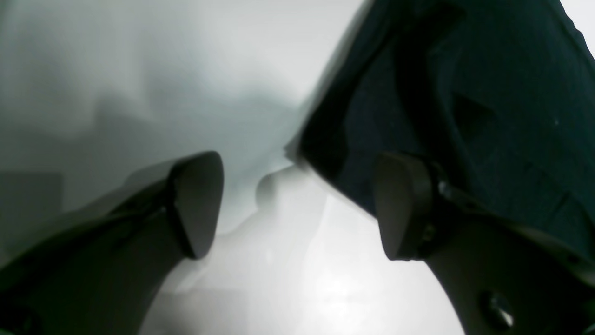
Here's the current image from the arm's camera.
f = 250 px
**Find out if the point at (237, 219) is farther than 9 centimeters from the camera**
Yes.

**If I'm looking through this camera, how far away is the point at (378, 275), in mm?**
162

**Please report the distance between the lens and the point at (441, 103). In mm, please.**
168

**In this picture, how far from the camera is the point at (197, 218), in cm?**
8.7

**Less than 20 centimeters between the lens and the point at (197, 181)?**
Yes.

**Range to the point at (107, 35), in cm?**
12.5

